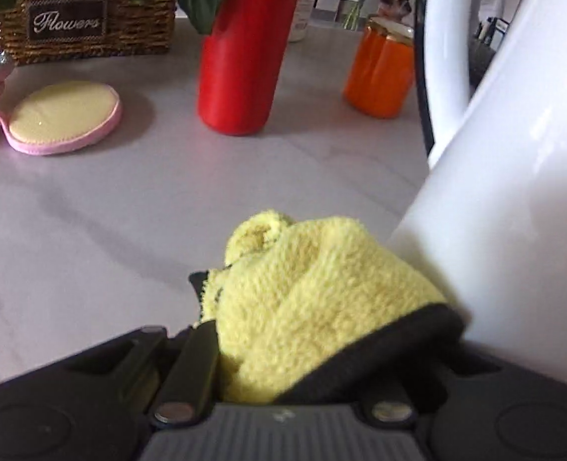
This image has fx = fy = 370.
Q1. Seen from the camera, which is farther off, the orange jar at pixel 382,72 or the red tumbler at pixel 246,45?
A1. The orange jar

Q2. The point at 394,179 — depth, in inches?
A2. 12.7 inches

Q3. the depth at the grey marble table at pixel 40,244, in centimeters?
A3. 19.8 centimeters

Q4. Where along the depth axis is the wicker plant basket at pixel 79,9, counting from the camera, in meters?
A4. 0.312 meters

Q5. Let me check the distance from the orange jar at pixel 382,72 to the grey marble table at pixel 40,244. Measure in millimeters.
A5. 352 millimeters

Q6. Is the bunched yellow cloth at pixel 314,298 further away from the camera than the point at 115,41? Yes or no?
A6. No

